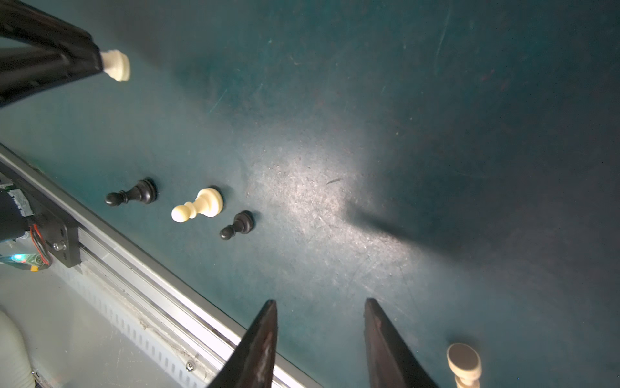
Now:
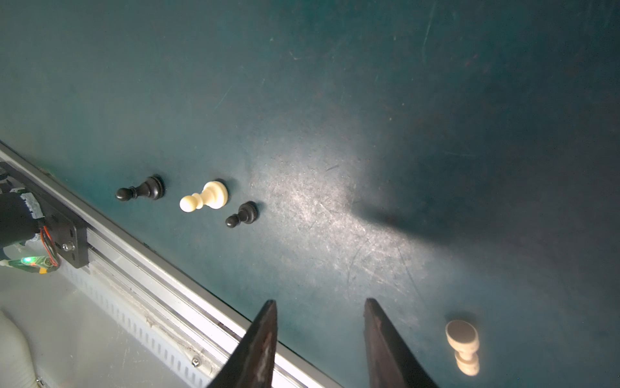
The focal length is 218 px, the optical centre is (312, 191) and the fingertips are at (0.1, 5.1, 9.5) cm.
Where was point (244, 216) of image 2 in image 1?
[240, 226]
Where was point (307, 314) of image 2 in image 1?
[304, 326]
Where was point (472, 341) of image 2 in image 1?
[475, 368]
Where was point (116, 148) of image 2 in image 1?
[106, 148]
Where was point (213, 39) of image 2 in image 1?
[208, 39]
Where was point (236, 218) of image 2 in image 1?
[231, 229]
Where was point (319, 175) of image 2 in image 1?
[319, 188]
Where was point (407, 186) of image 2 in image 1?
[412, 204]
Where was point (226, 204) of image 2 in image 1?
[221, 212]
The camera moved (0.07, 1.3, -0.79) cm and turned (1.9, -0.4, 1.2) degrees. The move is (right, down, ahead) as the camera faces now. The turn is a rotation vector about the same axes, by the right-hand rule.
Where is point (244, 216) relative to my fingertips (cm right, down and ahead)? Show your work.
Match in image 1: (240, 226)
Lens distortion: small
Corrected for the turn = (240, 226) rotated by (-1.9, 0.4, -1.2) degrees = (242, 235)
Disparity in y = 235 - 216 = 19 px
Pixels from centre = 235 - 191 = 44 px
Depth = (focal length * move down - pixels from centre * move ahead) / disparity = (218 * 1.3 - 44 * (-0.79)) / 19 = (283.4 - (-34.76)) / 19 = 318.16 / 19 = 16.7 cm
Right of the camera = (x - centre x) * depth / focal length = (244 - 312) * 16.7 / 218 = -5.2 cm
Down from the camera = (y - centre y) * depth / focal length = (216 - 191) * 16.7 / 218 = 1.9 cm
From the fingertips = (right, down, depth) - fingertips = (-5.2, 1.9, 16.7) - (0.1, 5.1, 9.5) = (-5.3, -3.2, 7.2) cm
Between the fingers? no
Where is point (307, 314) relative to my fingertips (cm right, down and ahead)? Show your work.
Match in image 1: (304, 326)
Lens distortion: small
Corrected for the turn = (304, 326) rotated by (-1.9, 0.4, -1.2) degrees = (308, 336)
Disparity in y = 336 - 314 = 22 px
Pixels from centre = 336 - 191 = 145 px
Depth = (focal length * move down - pixels from centre * move ahead) / disparity = (218 * 1.3 - 145 * (-0.79)) / 22 = (283.4 - (-114.55)) / 22 = 397.95 / 22 = 18.1 cm
Right of the camera ~ -0.4 cm
Down from the camera ~ 9.5 cm
From the fingertips = (right, down, depth) - fingertips = (-0.4, 9.5, 18.1) - (0.1, 5.1, 9.5) = (-0.5, 4.4, 8.6) cm
Between the fingers? no
